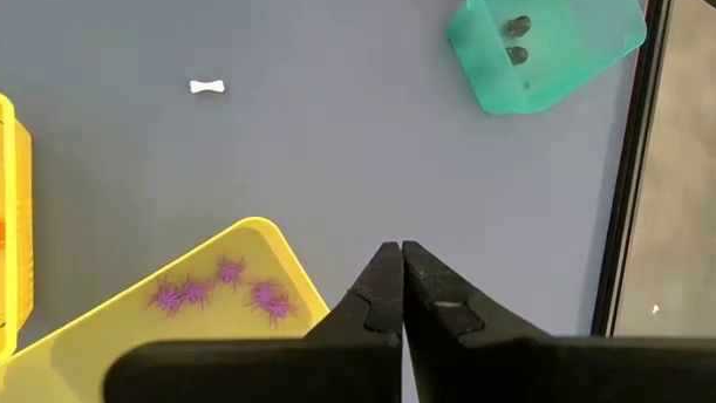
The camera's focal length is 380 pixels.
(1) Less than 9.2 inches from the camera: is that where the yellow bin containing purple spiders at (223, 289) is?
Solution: No.
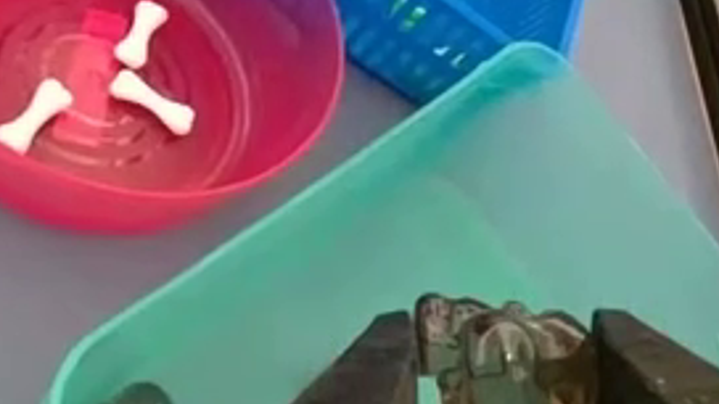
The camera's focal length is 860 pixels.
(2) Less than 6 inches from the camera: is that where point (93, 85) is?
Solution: No.
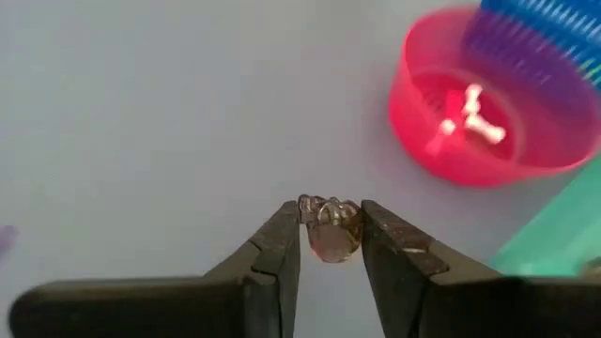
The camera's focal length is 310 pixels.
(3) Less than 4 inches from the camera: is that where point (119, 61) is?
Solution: No.
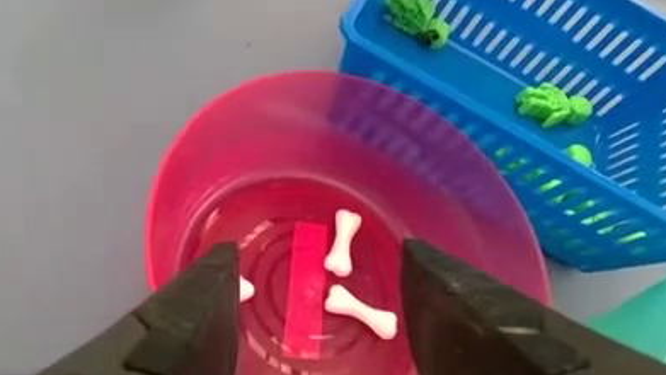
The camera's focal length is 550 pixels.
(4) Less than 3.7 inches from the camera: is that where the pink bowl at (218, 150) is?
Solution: No.
